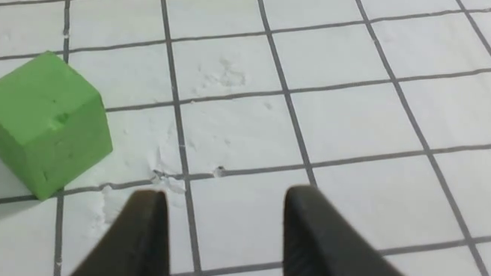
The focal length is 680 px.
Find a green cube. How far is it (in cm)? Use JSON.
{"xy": [41, 109], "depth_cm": 24.1}
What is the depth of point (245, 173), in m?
0.262
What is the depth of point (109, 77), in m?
0.303
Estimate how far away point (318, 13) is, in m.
0.330
